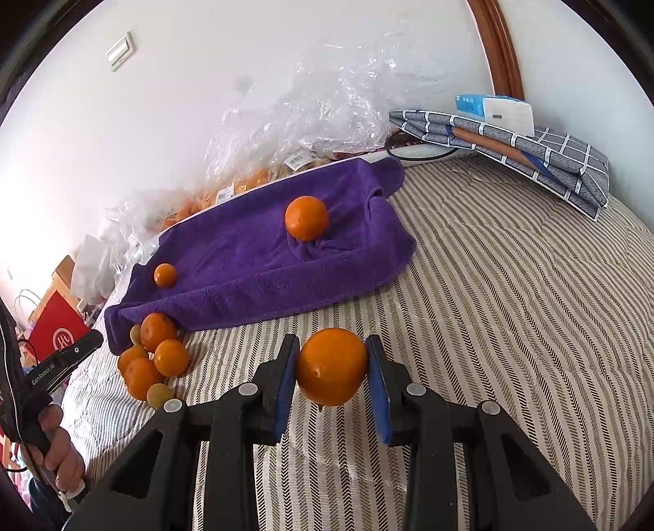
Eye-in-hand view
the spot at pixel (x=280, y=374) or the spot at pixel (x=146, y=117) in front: spot at pixel (x=280, y=374)
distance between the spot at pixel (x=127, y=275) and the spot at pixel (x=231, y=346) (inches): 13.3
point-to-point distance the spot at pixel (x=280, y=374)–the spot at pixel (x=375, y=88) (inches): 13.5
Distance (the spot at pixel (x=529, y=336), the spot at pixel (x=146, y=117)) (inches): 28.9
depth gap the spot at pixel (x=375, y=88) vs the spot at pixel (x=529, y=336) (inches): 5.8
